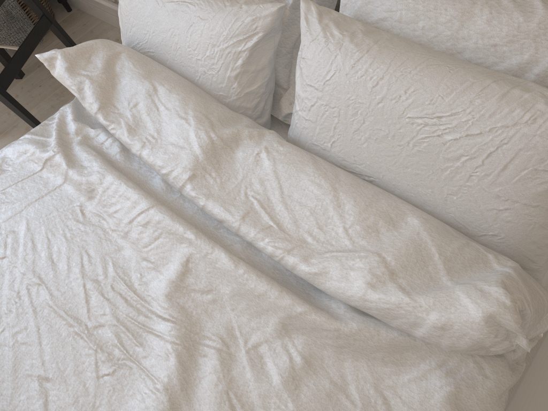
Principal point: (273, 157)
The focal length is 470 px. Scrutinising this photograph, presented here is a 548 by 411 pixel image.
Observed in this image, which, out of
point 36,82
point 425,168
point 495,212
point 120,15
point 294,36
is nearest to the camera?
point 495,212

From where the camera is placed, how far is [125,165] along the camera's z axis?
1.03 meters

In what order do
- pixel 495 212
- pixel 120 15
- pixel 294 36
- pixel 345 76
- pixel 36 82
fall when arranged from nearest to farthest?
pixel 495 212, pixel 345 76, pixel 294 36, pixel 120 15, pixel 36 82

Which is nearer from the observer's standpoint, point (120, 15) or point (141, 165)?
point (141, 165)

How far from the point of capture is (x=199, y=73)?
103cm

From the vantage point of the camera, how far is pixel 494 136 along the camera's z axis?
65 centimetres

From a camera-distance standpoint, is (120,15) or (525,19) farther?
(120,15)

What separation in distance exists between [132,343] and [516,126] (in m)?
0.68

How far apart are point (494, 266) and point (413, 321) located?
146 mm

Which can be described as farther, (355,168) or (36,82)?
(36,82)

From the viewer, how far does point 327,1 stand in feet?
3.38

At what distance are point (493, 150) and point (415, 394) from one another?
35 centimetres

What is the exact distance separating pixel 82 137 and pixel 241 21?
0.46 metres

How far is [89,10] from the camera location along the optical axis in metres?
2.33

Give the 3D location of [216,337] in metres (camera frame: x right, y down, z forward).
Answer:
(-0.09, 0.29, 0.75)

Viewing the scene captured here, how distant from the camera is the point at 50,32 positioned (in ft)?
7.68

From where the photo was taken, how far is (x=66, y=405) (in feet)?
2.45

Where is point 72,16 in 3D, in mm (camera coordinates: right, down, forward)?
(-1018, -713, 2385)

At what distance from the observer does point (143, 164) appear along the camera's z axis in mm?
1024

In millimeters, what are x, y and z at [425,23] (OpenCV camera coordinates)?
(249, -222, 778)

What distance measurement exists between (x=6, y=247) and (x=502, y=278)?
36.0 inches

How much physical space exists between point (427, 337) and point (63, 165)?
804 mm

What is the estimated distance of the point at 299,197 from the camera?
0.81 m
